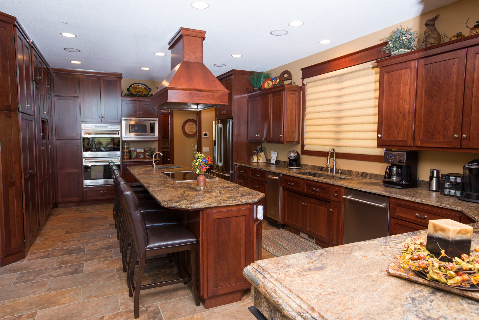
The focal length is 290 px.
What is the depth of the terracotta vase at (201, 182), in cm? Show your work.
Opposite edges: (201, 174), (201, 189)
Actual size across the line of sight ~ 15.3 cm
Apparent size = 189 - 174 = 15 px
Depth = focal length * actual size / apparent size = 290 * 15.3 / 15 = 295.8 cm
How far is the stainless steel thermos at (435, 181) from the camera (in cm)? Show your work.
Opposite edges: (435, 169), (434, 191)
Actual size across the line of sight ~ 21.3 cm
Apparent size = sqrt((435 - 434)**2 + (191 - 169)**2) = 22 px
Depth = focal length * actual size / apparent size = 290 * 21.3 / 22 = 280.8 cm
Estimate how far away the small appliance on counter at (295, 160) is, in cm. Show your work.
Opposite edges: (294, 150), (294, 168)
Actual size across the line of sight ~ 30.0 cm
Apparent size = 168 - 150 = 18 px
Depth = focal length * actual size / apparent size = 290 * 30.0 / 18 = 483.3 cm
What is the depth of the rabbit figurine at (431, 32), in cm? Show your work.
Opposite edges: (430, 18), (432, 45)
Actual size across the line of sight ~ 26.2 cm
Apparent size = sqrt((432 - 430)**2 + (45 - 18)**2) = 27 px
Depth = focal length * actual size / apparent size = 290 * 26.2 / 27 = 281.4 cm
